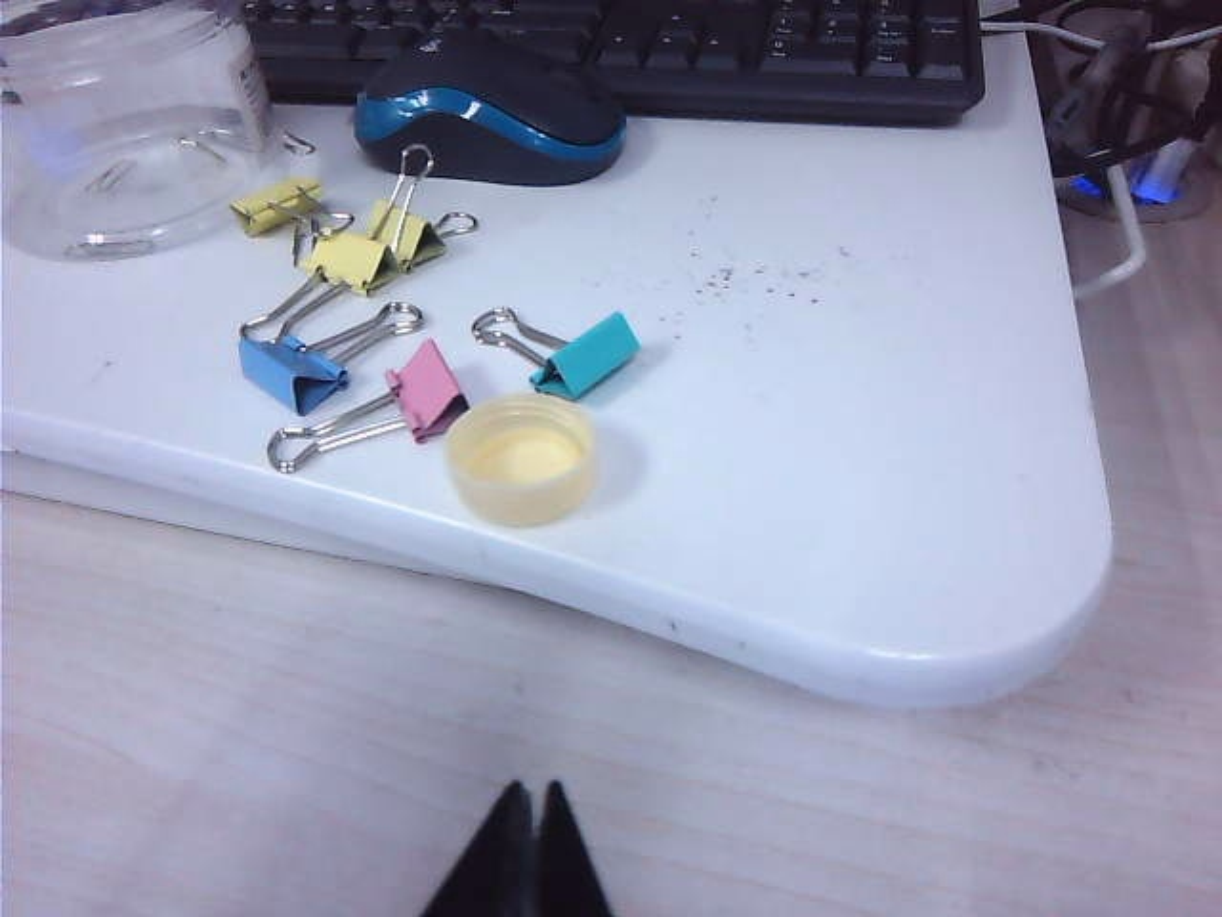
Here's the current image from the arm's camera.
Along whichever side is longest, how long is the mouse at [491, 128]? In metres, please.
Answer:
0.093 metres
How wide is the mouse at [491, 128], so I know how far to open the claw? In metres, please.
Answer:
0.049 metres
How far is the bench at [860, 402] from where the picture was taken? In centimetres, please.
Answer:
21.7 centimetres
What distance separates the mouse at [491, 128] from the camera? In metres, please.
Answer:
0.293 metres
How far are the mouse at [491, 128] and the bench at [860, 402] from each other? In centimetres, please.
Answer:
16.0 centimetres
